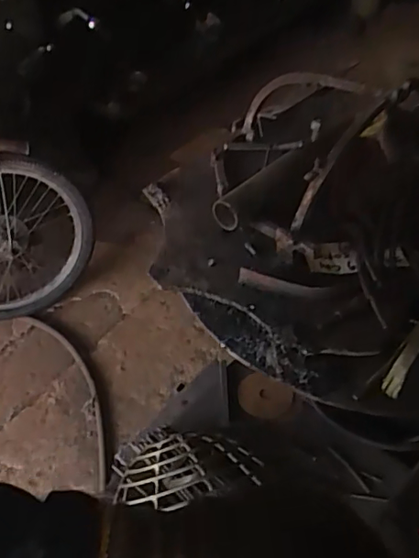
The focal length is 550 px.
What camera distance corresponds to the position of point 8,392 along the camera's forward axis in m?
1.427

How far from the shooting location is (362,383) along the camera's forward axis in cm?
46.7

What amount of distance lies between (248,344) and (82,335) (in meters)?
1.106

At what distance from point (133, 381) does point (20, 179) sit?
1.937 ft

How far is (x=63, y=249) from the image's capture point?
5.172 ft

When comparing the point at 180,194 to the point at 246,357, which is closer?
the point at 246,357

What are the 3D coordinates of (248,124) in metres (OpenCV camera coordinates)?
(0.045, -0.181, 0.657)

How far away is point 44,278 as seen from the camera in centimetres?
163.1

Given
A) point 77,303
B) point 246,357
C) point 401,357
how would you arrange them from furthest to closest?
point 77,303
point 246,357
point 401,357

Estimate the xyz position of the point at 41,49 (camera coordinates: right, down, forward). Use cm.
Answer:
(-45.3, -61.7, 150.2)

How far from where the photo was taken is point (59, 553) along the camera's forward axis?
274 mm

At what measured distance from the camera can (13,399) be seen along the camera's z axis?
1.414 m

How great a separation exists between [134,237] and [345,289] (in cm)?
151.6

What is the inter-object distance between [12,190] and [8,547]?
48.91 inches

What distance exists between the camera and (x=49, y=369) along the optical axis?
1.479m

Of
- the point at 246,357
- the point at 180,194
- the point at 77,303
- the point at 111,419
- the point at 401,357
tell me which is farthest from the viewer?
the point at 77,303

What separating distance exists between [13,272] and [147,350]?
0.463 metres

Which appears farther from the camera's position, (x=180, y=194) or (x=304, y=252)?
(x=180, y=194)

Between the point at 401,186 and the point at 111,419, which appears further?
the point at 111,419

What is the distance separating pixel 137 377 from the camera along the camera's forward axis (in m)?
1.460

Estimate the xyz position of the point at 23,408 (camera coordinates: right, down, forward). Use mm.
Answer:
(-482, 335, 1409)

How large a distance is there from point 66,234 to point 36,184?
18.3cm

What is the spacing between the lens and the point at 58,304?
1.626 m
